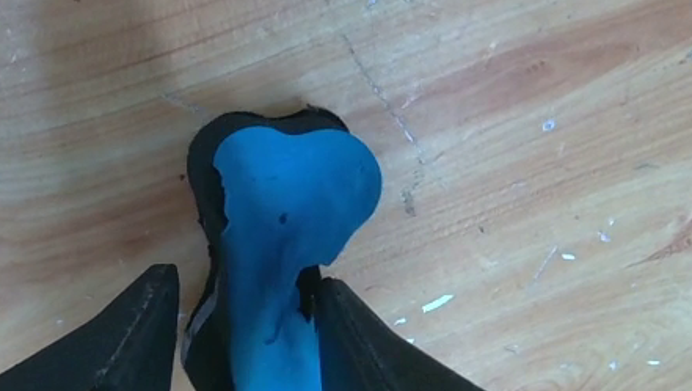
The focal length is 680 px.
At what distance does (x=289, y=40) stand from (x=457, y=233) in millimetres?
68

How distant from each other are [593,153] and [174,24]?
0.110m

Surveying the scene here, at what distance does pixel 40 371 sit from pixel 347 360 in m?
0.042

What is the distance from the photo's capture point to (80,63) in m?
0.136

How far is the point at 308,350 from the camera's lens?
13.1cm

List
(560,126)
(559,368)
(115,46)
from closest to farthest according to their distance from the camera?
(115,46) < (560,126) < (559,368)

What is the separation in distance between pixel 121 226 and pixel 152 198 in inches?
0.40

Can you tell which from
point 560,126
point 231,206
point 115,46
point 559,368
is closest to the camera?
point 231,206

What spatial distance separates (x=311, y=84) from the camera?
0.152 meters

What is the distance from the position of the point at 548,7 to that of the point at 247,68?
70 millimetres

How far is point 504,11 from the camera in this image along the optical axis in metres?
0.159

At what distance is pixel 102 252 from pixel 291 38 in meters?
0.066

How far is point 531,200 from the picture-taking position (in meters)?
0.182

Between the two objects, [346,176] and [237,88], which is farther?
[237,88]

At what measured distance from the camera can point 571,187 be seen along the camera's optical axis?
0.605ft

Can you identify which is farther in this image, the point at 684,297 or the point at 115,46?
the point at 684,297

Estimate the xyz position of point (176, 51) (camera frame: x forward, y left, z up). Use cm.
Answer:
(14.1, 3.6, 3.1)

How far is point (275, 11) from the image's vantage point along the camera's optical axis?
14.4 centimetres

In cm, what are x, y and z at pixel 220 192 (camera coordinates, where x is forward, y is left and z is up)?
(11.3, 2.1, 0.1)

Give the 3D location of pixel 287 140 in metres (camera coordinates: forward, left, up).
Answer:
(0.112, 0.010, 0.009)

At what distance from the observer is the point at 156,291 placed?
119 mm

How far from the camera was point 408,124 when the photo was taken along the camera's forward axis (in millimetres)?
164

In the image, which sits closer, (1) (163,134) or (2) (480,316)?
(1) (163,134)
